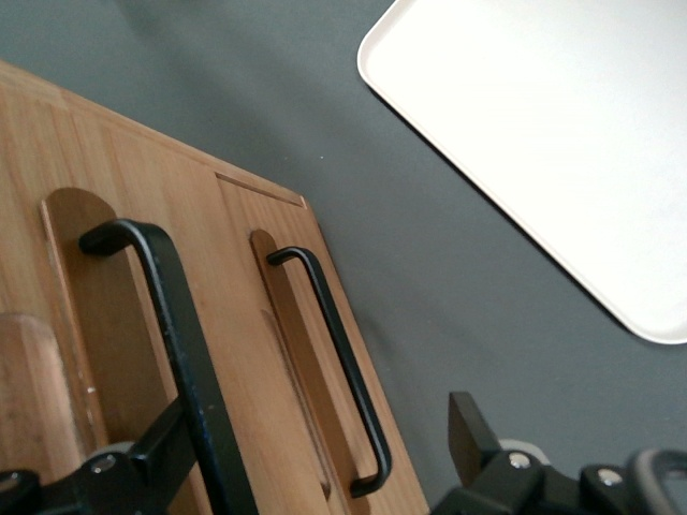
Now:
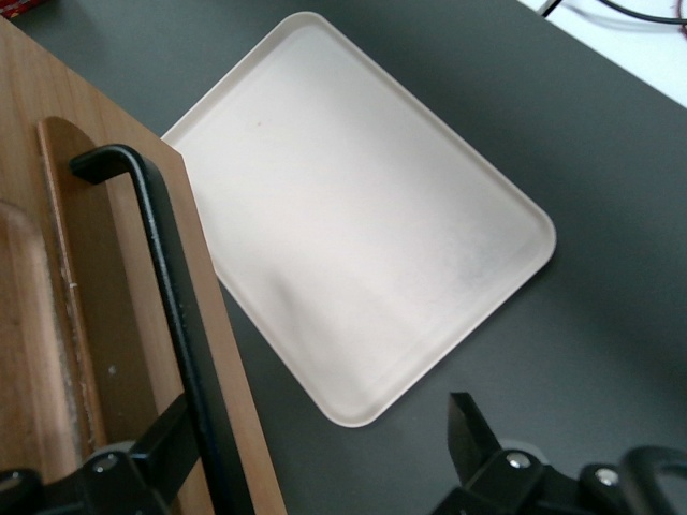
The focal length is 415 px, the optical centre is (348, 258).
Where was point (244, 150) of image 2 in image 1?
[484, 26]
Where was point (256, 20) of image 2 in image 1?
out of view
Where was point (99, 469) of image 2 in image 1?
on the gripper
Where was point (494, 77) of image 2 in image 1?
out of view
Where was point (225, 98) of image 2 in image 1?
out of view
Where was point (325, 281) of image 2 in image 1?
[610, 174]
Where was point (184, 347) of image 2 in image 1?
moved
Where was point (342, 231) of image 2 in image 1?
[631, 111]
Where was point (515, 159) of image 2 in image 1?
out of view
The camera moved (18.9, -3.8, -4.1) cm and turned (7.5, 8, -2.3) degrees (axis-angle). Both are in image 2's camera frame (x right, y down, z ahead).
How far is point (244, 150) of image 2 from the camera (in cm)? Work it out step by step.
In image 1: (484, 26)
Lens distortion: small
With the camera's turn undone = (484, 26) rotated by (-7.5, -8, 2.3) degrees = (423, 103)
Parallax in x = 423 − 244 = 179 px
Pixels from centre = 423 − 348 = 75 px
Depth = (focal length × move right − pixels from centre × move ahead) ÷ parallax = (415 × 18.9 − 75 × (-4.1)) ÷ 179 = (7843.5 − (-307.5)) ÷ 179 = 8151 ÷ 179 = 45.5 cm
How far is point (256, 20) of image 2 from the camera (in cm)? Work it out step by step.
In image 1: out of view, so can't triangulate
Estimated depth ≈ 47.5 cm
